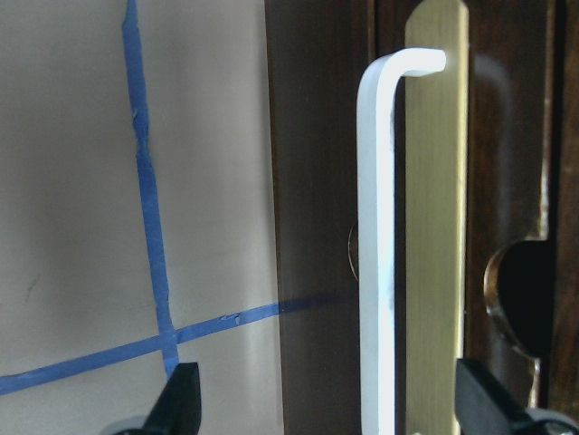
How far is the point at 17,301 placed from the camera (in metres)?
0.24

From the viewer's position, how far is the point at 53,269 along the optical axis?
0.797 feet

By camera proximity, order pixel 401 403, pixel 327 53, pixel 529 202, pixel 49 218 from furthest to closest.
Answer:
1. pixel 49 218
2. pixel 327 53
3. pixel 401 403
4. pixel 529 202

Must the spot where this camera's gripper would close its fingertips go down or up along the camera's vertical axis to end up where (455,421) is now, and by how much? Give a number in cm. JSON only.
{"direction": "down", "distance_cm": 2.3}

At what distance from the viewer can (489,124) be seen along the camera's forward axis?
143 mm

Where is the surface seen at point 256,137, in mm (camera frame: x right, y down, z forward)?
(-25, -57, 295)

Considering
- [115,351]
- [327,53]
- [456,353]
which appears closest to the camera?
[456,353]

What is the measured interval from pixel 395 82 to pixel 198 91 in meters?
0.16

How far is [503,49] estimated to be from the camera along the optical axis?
13.6 cm

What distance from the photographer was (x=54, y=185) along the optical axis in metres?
0.24

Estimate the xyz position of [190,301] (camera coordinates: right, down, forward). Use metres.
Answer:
(-0.069, 0.056, 0.284)

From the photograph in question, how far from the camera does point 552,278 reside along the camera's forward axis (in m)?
0.13

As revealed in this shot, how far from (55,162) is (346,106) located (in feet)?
0.54

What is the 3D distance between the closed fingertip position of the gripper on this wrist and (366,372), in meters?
0.02

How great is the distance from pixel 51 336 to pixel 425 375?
20.9 cm

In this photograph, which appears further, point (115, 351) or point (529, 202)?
point (115, 351)

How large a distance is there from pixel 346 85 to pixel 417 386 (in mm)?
142

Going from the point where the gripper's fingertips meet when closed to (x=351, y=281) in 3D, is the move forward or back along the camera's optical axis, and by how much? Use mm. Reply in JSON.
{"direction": "forward", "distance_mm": 63}

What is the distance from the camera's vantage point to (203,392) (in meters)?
0.30

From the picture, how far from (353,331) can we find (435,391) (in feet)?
0.20

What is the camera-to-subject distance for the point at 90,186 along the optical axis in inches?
9.75

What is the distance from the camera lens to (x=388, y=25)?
178 mm

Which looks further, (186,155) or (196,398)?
(186,155)

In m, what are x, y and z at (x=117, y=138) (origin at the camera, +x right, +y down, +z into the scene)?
(-0.105, -0.049, 0.252)

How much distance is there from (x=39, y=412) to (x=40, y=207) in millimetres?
121

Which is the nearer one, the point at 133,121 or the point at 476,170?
the point at 476,170

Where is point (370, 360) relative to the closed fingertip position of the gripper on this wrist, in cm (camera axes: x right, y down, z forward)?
(1.8, -0.3, 0.1)
